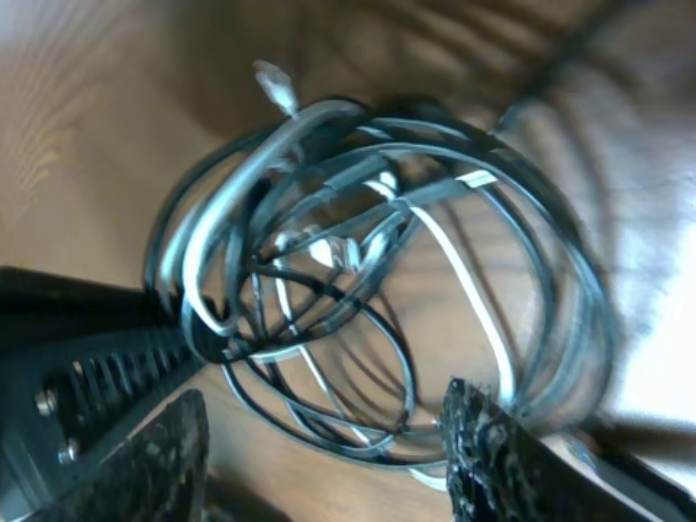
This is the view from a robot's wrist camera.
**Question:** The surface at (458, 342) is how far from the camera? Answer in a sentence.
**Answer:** The surface at (458, 342) appears at a camera distance of 189 millimeters.

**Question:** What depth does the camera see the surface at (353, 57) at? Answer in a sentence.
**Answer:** In camera coordinates, the surface at (353, 57) has a depth of 169 millimeters.

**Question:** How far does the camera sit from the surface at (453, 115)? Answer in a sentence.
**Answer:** From the viewpoint of this photo, the surface at (453, 115) is 153 millimeters away.

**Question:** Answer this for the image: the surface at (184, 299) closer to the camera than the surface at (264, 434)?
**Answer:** yes

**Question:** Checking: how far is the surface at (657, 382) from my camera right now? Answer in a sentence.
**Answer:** In camera coordinates, the surface at (657, 382) has a depth of 144 millimeters.

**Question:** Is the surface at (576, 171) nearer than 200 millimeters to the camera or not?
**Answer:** yes

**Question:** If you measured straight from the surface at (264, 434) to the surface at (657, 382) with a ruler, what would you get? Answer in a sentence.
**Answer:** In the real scene, the surface at (264, 434) and the surface at (657, 382) are separated by 284 millimeters, point to point.

